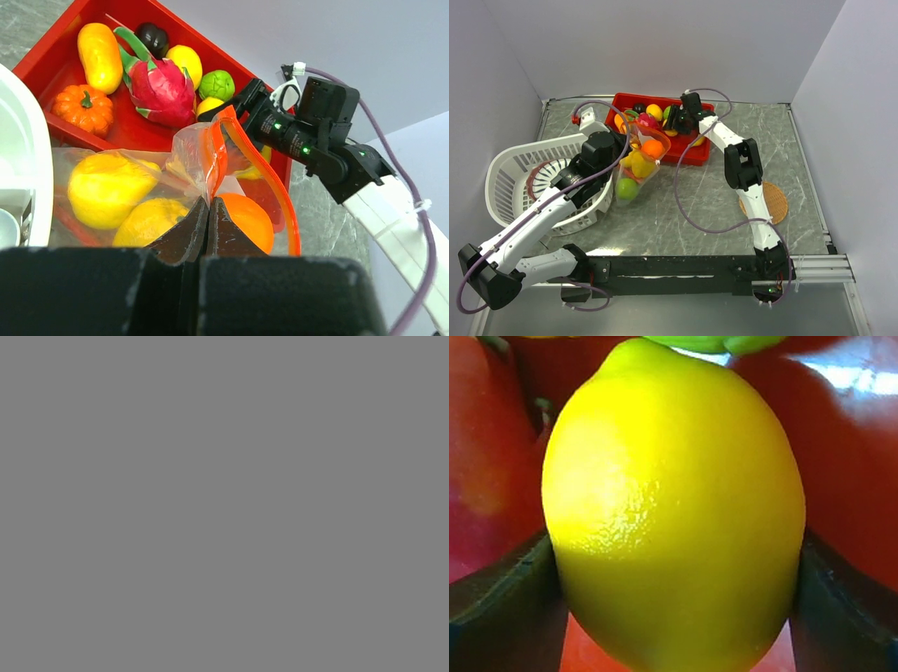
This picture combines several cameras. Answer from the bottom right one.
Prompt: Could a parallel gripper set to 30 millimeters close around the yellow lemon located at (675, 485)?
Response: No.

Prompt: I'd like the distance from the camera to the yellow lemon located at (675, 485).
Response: Depth: 4.1 inches.

